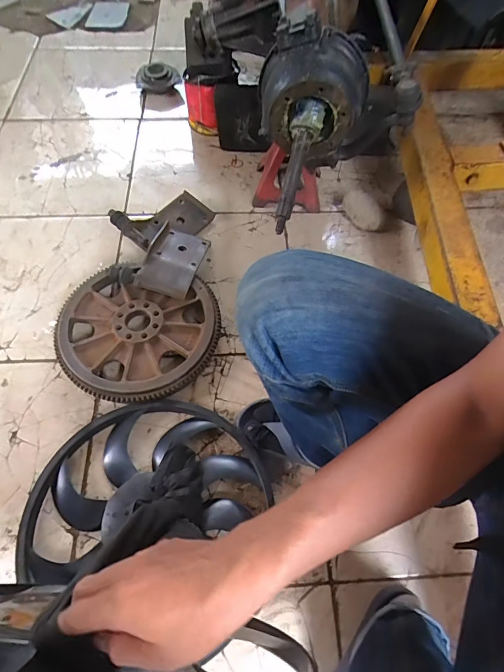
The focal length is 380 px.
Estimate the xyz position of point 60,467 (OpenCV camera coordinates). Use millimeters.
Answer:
(-326, 224, 648)

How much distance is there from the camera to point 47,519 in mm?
627

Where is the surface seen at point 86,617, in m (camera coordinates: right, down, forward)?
(-0.109, 0.185, 0.251)

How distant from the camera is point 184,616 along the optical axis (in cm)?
24.0

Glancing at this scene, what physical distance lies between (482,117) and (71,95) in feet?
3.97

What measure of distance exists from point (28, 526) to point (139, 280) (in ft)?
1.54

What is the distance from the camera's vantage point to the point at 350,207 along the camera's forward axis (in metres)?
0.95

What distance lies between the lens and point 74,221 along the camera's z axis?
94.5cm

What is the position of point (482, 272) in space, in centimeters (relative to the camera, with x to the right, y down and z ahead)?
(41.3, -11.4, 68.4)

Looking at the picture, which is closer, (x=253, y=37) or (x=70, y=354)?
(x=70, y=354)

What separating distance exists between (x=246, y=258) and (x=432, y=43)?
737 millimetres

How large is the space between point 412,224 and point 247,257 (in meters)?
0.43

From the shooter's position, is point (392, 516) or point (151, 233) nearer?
point (392, 516)

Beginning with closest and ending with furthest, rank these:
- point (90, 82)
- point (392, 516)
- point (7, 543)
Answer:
point (392, 516) < point (7, 543) < point (90, 82)

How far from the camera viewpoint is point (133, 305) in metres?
0.78

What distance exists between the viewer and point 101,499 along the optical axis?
64.0 cm

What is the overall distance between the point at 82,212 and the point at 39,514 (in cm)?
69.6

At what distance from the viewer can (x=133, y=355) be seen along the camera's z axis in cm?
73.4

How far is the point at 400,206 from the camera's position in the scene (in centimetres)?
99.7

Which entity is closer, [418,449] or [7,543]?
[418,449]

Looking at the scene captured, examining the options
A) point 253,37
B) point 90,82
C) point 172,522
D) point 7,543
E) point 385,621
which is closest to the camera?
point 385,621

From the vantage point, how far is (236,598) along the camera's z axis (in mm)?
245

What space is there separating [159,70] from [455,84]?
2.732 feet
